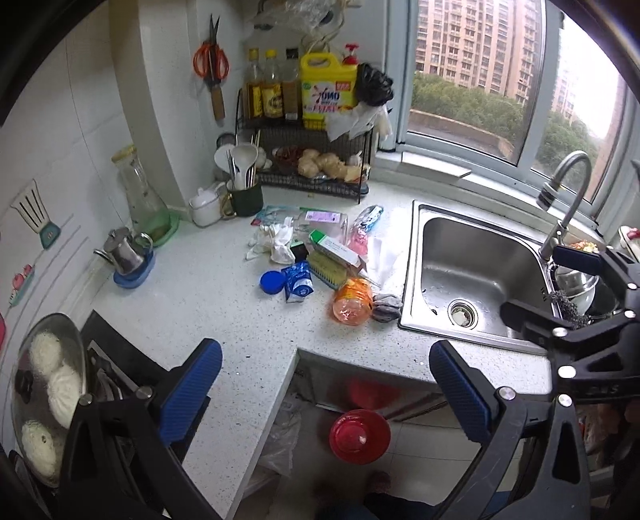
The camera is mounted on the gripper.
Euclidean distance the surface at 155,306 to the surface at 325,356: 34.7 cm.
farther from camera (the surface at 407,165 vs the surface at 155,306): The surface at 407,165.
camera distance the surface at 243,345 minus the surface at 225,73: -6.0 cm.
